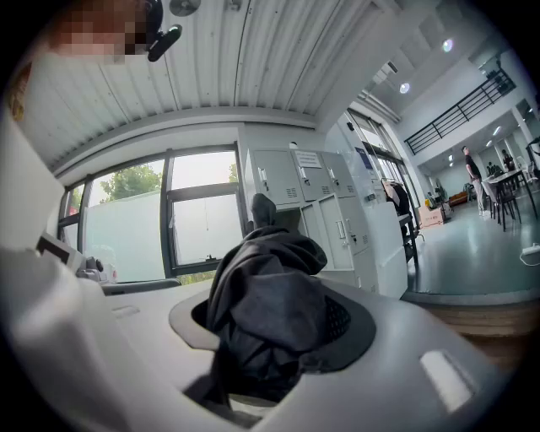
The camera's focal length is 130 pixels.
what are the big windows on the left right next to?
the grey lockers
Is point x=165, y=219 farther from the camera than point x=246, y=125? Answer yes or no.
no
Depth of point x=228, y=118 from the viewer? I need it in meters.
1.31
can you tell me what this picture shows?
a fisheye view of a bright indoor space with dark fabric bunched up in a round opening in front, grey lockers and windows behind it, and a larger room with people on the right.
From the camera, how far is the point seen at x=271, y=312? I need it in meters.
0.06
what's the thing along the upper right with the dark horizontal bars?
a balcony railing
